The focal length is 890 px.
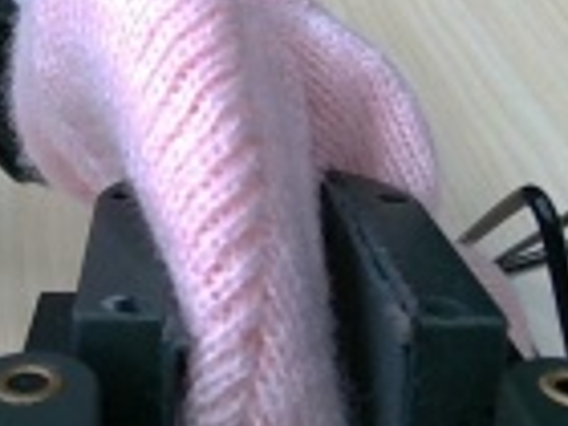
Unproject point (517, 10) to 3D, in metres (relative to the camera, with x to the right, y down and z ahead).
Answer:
(0.104, -0.093, 0.416)

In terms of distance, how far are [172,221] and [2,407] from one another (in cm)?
2.5

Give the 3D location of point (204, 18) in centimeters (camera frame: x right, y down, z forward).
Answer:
(-0.8, -1.9, 8.6)

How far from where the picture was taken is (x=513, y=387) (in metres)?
0.073

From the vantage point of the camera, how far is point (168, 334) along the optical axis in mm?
77

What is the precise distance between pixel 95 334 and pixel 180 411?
0.011 m

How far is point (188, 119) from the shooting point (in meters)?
0.084

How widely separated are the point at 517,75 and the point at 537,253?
3.58 inches

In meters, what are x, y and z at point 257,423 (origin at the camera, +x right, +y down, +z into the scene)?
(-0.003, 0.018, 0.078)

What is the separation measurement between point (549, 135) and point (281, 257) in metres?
0.308

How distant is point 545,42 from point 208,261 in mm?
350

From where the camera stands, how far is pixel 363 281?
8.8 cm

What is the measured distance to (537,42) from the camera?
0.401 m

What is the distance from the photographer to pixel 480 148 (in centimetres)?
37.3

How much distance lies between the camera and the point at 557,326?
1.065 ft

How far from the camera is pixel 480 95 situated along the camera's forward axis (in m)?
0.389

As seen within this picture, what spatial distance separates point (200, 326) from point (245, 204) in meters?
0.012

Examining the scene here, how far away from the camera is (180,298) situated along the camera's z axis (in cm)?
8.2
